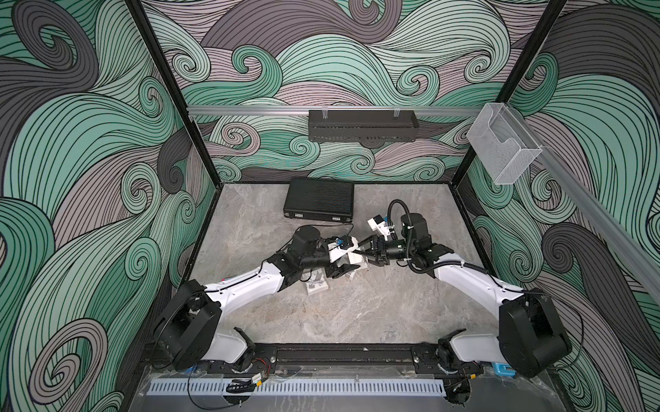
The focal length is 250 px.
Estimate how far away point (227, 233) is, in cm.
104.9
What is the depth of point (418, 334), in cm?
80.0
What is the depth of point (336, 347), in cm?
77.9
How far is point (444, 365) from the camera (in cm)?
68.3
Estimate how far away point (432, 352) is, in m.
0.758
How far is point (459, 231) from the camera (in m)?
1.057
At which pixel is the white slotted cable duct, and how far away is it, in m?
(293, 387), 0.708 m
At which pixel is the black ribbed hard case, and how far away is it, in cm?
(322, 198), 116.7 cm
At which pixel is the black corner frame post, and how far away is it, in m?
(215, 180), 1.237 m
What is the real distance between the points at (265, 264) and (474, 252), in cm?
83.7
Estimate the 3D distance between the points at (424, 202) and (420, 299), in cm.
46.4
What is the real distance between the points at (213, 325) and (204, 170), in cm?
89.3
